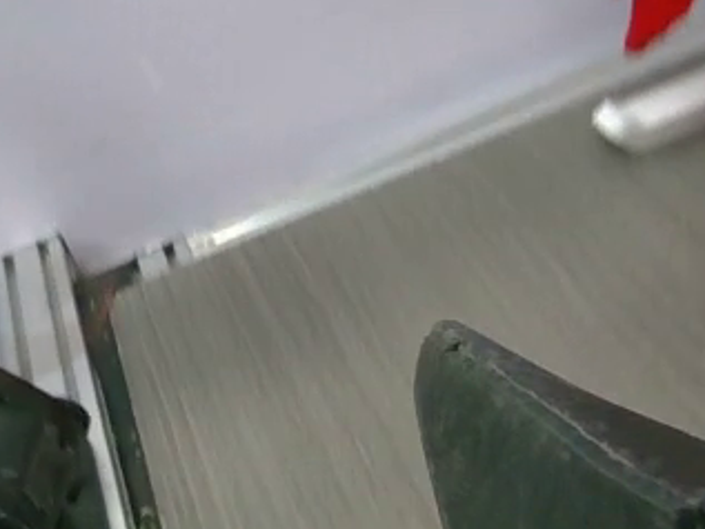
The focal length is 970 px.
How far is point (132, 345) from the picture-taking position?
2.092ft

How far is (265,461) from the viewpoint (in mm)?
549

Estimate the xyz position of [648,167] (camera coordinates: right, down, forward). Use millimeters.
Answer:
(182, -62, 657)

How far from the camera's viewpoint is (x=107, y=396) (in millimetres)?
620

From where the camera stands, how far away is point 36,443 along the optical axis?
1.384ft

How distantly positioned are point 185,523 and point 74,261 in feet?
0.99

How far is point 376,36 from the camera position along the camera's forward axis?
2.428ft

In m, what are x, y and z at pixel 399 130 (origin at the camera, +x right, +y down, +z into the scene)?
(0.034, -0.109, 0.800)

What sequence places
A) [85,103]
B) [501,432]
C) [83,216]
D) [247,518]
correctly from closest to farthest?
[501,432] < [247,518] < [85,103] < [83,216]

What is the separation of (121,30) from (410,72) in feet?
0.77

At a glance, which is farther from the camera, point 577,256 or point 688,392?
point 577,256

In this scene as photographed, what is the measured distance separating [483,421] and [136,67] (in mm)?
603

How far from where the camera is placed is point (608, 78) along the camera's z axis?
0.76 meters

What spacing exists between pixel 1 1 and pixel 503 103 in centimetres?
39.9

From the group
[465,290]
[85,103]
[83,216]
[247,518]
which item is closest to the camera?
[247,518]

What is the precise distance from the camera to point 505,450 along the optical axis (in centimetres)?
11.9

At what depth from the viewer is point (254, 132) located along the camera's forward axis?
0.75 metres

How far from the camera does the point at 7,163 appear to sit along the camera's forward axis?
27.10 inches

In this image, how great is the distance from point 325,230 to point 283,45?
147 millimetres

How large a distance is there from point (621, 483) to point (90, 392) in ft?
1.83

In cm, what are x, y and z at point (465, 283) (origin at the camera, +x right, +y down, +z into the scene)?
(6.6, 1.1, 61.7)

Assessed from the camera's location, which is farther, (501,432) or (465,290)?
(465,290)

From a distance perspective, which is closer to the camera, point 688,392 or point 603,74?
point 688,392
